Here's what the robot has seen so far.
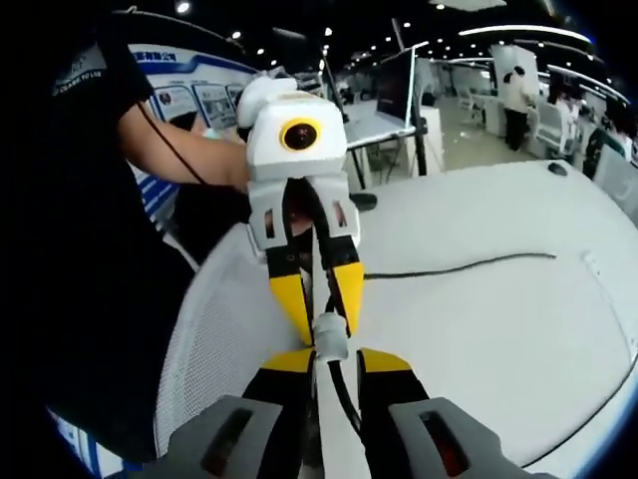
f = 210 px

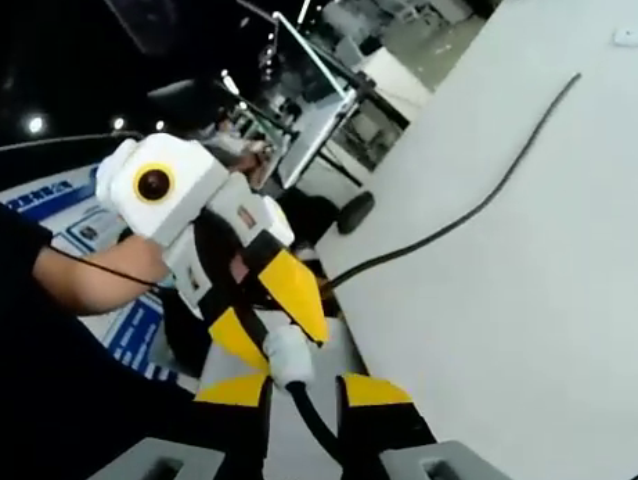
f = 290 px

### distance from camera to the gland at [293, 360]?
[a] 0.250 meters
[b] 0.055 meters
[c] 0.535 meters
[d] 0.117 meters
d

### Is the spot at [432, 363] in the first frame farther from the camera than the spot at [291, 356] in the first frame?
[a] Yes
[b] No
a

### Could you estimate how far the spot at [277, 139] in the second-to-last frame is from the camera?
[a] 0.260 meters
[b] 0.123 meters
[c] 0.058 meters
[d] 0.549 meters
b

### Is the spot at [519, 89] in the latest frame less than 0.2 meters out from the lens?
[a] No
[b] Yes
a

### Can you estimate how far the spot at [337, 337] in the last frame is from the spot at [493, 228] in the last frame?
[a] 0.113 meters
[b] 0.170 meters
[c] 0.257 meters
c

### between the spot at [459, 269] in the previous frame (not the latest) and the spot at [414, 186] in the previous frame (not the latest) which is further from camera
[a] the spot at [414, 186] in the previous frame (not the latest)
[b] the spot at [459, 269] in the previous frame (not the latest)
a

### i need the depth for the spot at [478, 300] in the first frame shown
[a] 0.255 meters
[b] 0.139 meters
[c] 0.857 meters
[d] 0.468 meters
a

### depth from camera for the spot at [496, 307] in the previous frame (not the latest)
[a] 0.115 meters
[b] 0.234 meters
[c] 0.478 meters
b

